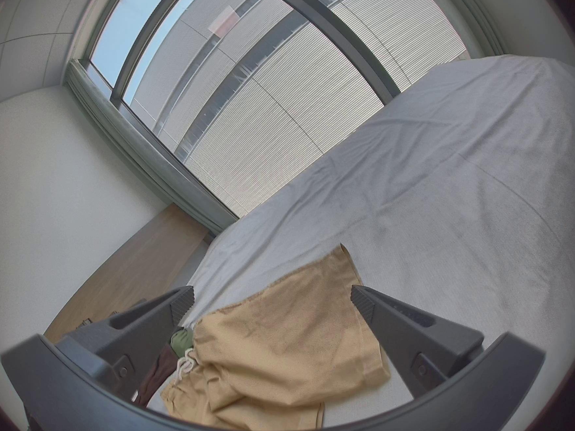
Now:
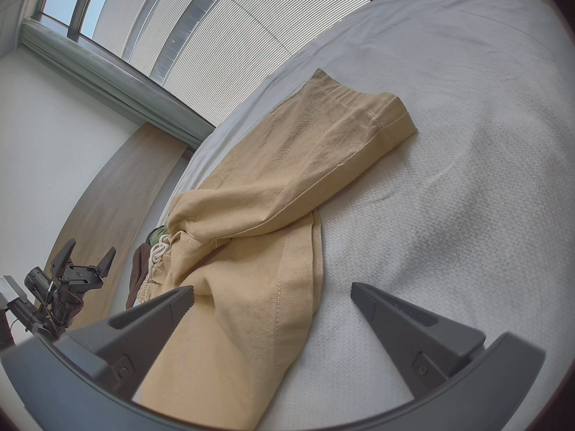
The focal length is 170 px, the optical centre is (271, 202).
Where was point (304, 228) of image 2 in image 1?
[313, 411]
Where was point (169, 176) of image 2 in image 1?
[188, 260]
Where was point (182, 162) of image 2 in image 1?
[202, 246]
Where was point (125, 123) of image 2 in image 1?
[153, 199]
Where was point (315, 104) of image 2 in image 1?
[333, 294]
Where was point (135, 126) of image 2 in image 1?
[162, 204]
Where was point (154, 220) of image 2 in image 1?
hidden
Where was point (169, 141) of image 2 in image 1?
[192, 225]
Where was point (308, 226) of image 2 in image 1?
[316, 410]
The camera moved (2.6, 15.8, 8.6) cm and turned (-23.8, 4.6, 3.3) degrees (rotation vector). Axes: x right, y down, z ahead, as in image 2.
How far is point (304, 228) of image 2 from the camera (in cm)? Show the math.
In image 1: (313, 411)
Lens distortion: too large to triangulate
Depth by eye ≈ 11.8 cm
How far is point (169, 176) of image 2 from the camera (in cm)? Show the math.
In image 1: (188, 260)
Lens distortion: too large to triangulate
Depth by eye ≈ 106.2 cm
